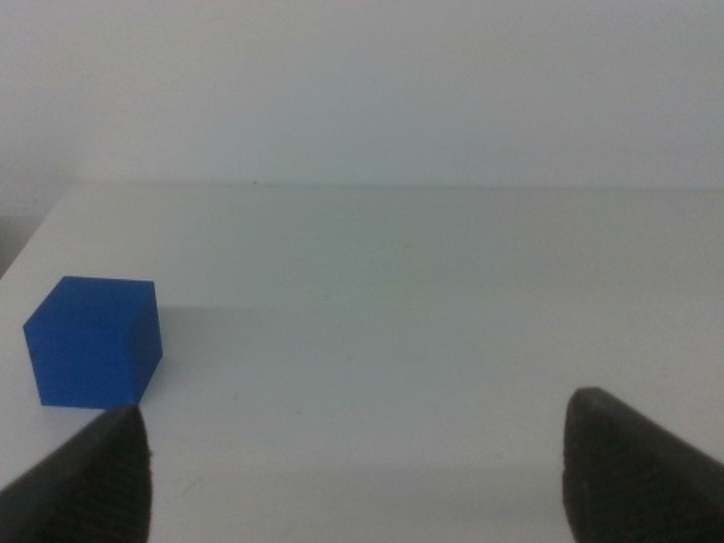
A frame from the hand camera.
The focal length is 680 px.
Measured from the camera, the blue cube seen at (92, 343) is 0.34 metres away.
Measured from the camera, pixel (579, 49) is 0.58 metres away.
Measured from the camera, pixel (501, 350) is 0.42 metres away.
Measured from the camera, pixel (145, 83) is 0.59 metres away.
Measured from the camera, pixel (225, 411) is 0.36 metres away.
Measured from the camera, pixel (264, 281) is 0.48 metres away.
